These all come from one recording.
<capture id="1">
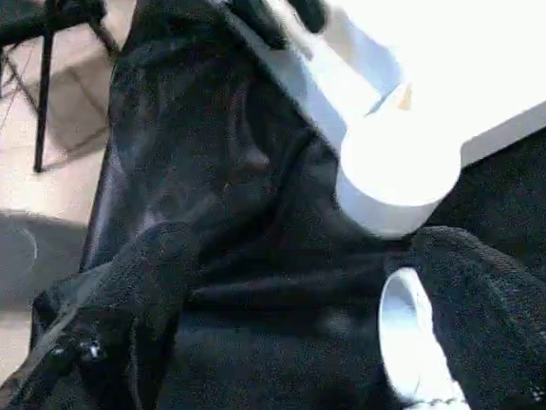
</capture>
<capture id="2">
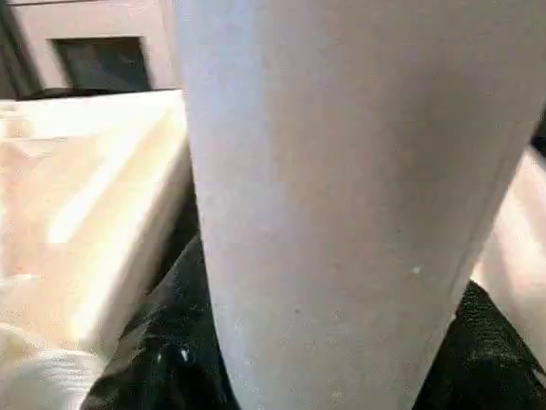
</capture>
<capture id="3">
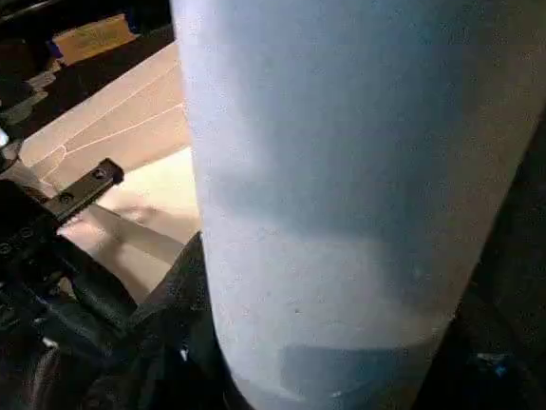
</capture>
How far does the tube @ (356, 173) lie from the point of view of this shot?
Estimated at 1.7 inches.
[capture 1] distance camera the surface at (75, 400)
2.2 inches from the camera.
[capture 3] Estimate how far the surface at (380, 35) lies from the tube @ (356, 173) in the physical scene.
It comes to 0.6 inches.
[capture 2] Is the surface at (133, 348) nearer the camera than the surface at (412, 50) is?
No
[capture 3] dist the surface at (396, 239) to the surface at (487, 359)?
Straight line: 1.3 inches.
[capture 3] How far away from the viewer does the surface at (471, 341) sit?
Roughly 2.5 inches from the viewpoint.
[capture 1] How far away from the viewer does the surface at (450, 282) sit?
It's roughly 3.2 inches from the lens.
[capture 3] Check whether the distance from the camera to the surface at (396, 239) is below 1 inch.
No
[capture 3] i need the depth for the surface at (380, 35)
Roughly 1.4 inches from the viewpoint.
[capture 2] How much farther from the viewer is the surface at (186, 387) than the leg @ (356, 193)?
The surface at (186, 387) is 0.9 inches farther back.
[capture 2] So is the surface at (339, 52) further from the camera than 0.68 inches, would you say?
Yes
